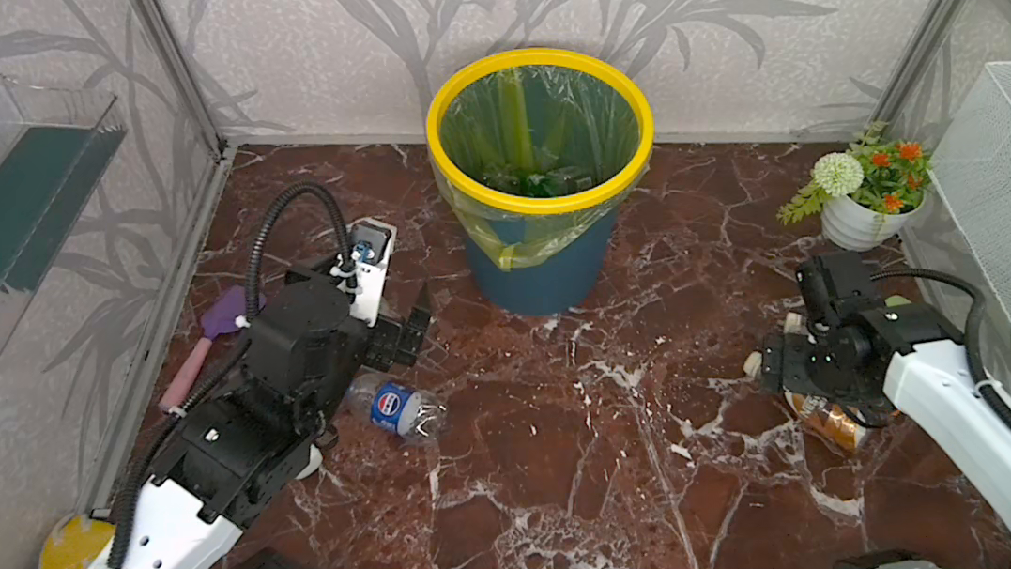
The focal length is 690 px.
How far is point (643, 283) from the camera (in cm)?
105.5
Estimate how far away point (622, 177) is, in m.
0.786
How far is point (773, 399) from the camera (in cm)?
92.7
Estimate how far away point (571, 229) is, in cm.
80.2
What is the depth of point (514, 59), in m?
0.925
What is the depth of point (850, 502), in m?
0.846
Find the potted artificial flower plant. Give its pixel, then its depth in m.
(861, 193), 0.999 m
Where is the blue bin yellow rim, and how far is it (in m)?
(534, 151), 1.036 m
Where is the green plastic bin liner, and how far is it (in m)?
(537, 130), 1.009 m
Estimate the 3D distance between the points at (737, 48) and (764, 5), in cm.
8.7
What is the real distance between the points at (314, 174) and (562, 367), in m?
0.551
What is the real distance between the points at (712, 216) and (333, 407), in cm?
76.5
